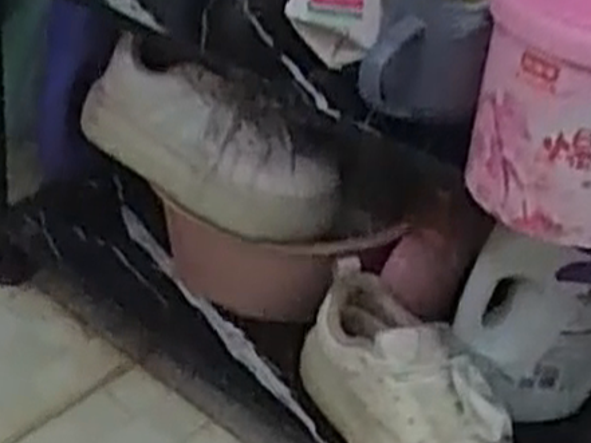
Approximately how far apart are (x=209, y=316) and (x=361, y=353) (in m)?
0.198

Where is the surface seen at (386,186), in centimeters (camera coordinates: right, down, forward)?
(6.9, -2.7, 87.5)

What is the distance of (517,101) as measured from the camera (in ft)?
1.978

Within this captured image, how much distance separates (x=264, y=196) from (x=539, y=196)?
0.287 meters

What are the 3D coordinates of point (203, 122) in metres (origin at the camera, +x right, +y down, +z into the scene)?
(-0.080, -0.084, 0.905)

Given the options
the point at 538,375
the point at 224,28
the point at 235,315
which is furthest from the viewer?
the point at 235,315

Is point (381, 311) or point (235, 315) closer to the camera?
point (381, 311)

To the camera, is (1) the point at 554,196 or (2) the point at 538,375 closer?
(1) the point at 554,196

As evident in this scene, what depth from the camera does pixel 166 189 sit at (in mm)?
917

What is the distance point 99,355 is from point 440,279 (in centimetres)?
32.7

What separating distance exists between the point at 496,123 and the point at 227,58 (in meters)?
0.231

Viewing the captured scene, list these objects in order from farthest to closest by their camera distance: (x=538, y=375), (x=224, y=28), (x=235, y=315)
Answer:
(x=235, y=315) → (x=538, y=375) → (x=224, y=28)

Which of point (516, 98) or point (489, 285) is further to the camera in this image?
point (489, 285)

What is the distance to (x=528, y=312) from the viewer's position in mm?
873

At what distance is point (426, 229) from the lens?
35.44 inches

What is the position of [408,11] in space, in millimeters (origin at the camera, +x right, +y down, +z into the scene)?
(61, -118, 633)

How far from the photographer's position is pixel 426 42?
66.7 cm

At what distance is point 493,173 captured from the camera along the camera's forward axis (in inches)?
25.03

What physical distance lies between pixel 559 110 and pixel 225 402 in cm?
47.3

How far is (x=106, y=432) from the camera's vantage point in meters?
0.922

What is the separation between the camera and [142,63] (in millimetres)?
870

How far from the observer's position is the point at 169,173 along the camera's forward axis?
911mm

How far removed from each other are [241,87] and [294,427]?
29.3 cm
